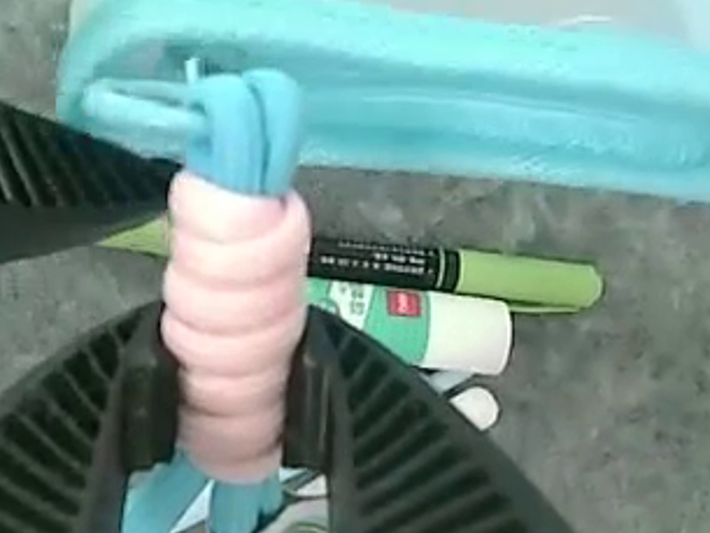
(1) Calculate the distance from the point at column 566, row 192 to the green marker at column 466, row 275. Report lengths in mm. Tell me briefly.
Solution: Around 40 millimeters, point to point.
(2) Using depth, how far is the point at column 501, row 333 from the point at column 240, row 182, in mm? Tell me briefly.
Solution: Just about 178 millimeters.
(3) From this vantage point, how far off is the green marker at column 466, row 275, in mm? Tell me briefly.
Solution: About 291 millimeters from the camera.
(4) For this image, is the point at column 501, row 333 less than 500 millimeters away from the camera?
Solution: yes
(5) Depth estimate for the point at column 240, row 182, please. Report lengths in mm. Tell me briefly.
Solution: Looks like 121 millimeters.
(6) What's the depth of the point at column 478, row 455 in this frame, in mm? Tell me briefly.
Solution: Roughly 107 millimeters from the viewpoint.
(7) What is the depth value of the point at column 24, row 285, in mm? Tell me briefly.
Solution: 277 millimeters.
(8) Estimate the camera's range to the point at column 566, row 192. Report lengths in mm. Tell me briefly.
Solution: Somewhere near 304 millimeters.
